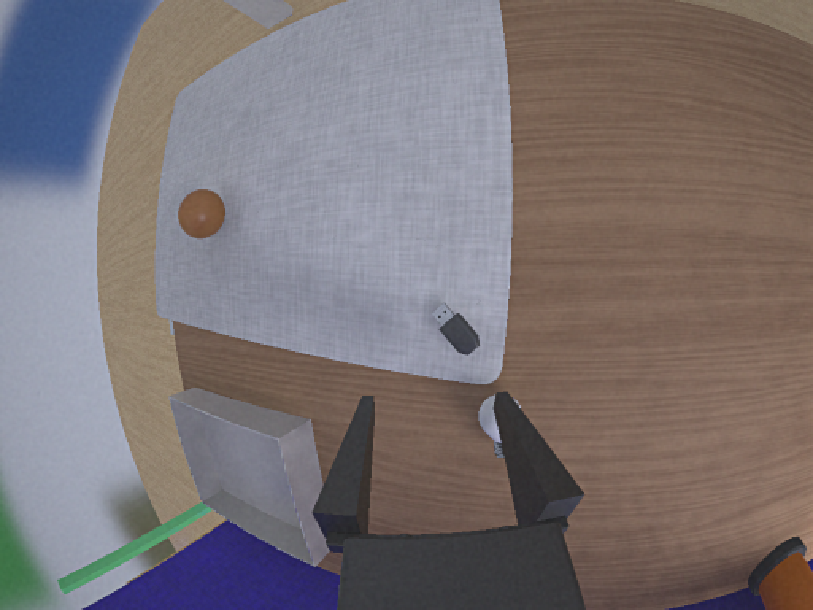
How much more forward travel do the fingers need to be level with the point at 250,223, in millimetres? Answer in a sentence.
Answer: Only counting the approach direction, the point at 250,223 is forward of the fingertip plane by 188 millimetres.
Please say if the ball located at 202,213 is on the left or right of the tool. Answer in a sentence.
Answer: Compared with the jaws, the ball located at 202,213 is off to the left.
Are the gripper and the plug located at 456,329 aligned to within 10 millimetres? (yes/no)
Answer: No.
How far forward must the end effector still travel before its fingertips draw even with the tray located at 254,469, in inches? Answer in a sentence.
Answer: Ignoring sideways offset, the tray located at 254,469 is ahead of the fingertips along the tool axis by 3.8 inches.
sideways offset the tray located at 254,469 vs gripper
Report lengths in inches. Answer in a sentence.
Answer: With respect to the gripper tips, the lateral displacement of the tray located at 254,469 is 8.4 inches left.
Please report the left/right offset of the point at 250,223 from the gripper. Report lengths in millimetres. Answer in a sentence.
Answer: I need to move sideways to line up with the point at 250,223, and the move is 180 millimetres left.
